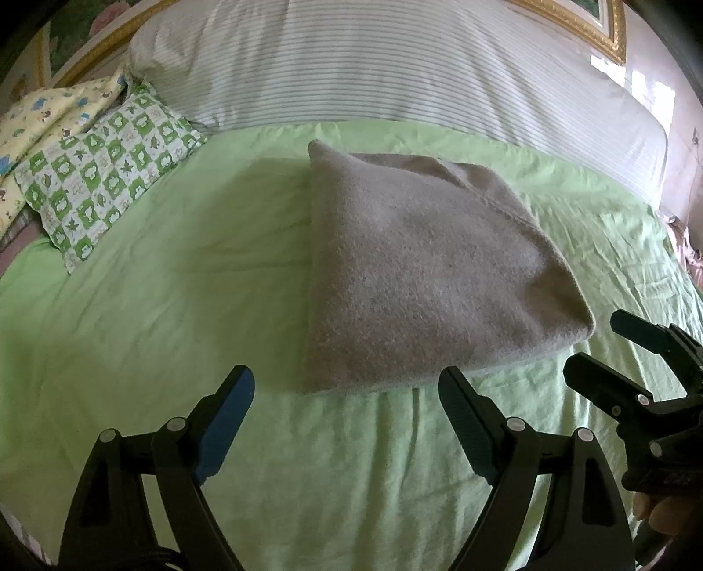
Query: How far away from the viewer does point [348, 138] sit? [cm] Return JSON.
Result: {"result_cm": 38.5}
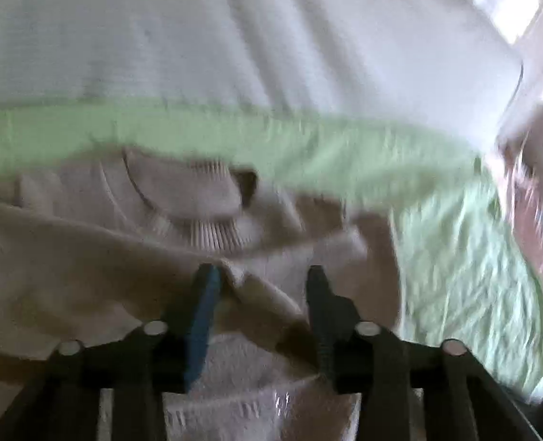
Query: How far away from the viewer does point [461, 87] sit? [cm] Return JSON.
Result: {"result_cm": 46.2}
